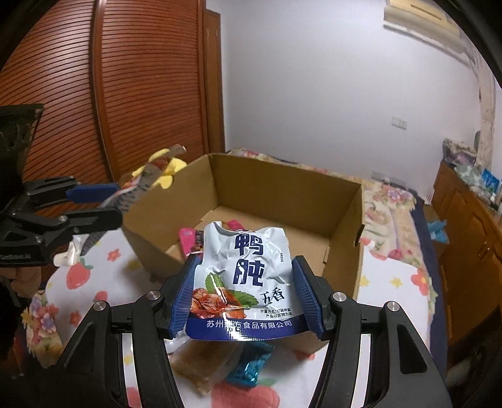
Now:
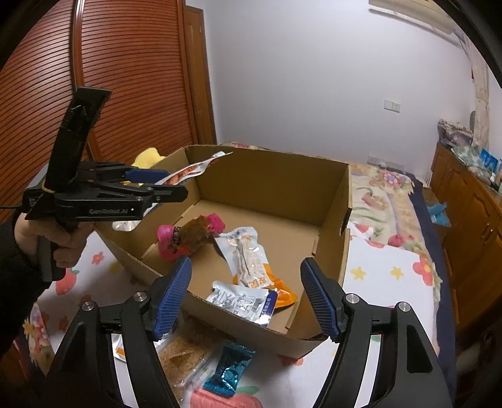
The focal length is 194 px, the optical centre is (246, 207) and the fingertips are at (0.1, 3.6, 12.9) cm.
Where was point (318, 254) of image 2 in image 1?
[329, 262]
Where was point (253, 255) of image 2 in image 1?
[269, 260]
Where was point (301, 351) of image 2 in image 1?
[313, 347]
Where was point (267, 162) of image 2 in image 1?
[287, 176]
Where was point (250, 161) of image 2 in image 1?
[271, 173]
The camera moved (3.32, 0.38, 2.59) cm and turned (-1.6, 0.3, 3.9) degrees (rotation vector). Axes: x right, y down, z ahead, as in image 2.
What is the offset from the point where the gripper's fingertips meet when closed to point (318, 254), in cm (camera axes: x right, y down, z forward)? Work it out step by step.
Match in image 1: (329, 262)
Lens distortion: too large to triangulate
Depth ~ 24.5 cm
Right of the camera ~ 9.9 cm
Down from the camera ~ 6.3 cm
Offset = (right, down, depth) - fingertips = (9.9, 6.3, 24.5) - (0.1, 3.6, 12.9) = (9.8, 2.7, 11.6) cm
Between the fingers? no
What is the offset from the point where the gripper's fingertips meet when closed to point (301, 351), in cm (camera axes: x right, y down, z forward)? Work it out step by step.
Match in image 1: (313, 347)
Lens distortion: too large to triangulate
Depth ~ 11.4 cm
Right of the camera ~ 4.2 cm
Down from the camera ~ 11.0 cm
Offset = (right, down, depth) - fingertips = (4.2, 11.0, 11.4) - (0.1, 3.6, 12.9) = (4.1, 7.4, -1.5) cm
Between the fingers? no
